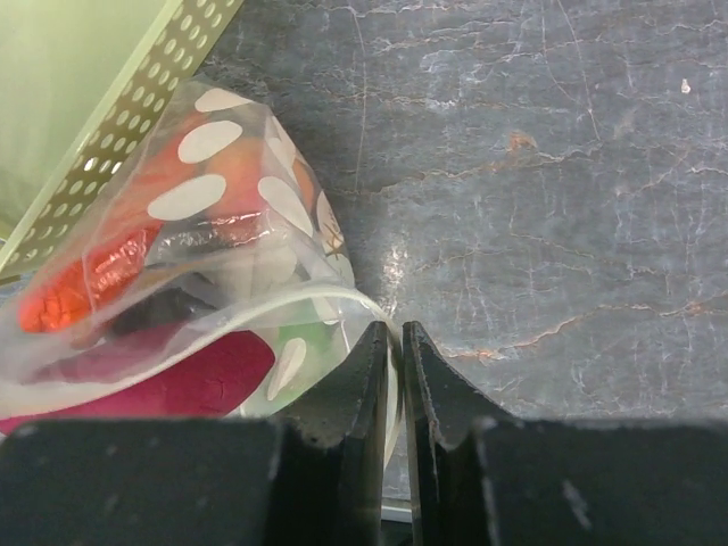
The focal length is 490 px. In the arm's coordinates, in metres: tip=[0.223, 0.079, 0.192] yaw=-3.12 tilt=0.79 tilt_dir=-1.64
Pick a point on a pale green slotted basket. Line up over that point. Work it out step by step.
Pale green slotted basket: pixel (52, 74)
Spot straight below the gripper: (371, 271)
Offset right in the picture ≈ -0.193 m
Offset up in the picture ≈ 0.122 m
Picture right, in the arm's axes = (cos(yaw), sin(yaw)) = (cos(-3.12), sin(-3.12)) = (-1.000, -0.022)
Picture up, in the arm's axes = (-sin(yaw), cos(yaw)) = (0.022, -1.000)
Move = offset right · picture right + offset up · picture up = -0.193 · (-1.000, -0.022) + 0.122 · (0.022, -1.000) = (0.196, -0.118) m
Target = tip + move = (0.223, 0.079) + (0.196, -0.118) = (0.419, -0.039) m
Distance to move = √(0.196² + (-0.118)²) = 0.229 m
Lined up before moving (within 0.02 m)? 0.229 ≥ 0.02, so no
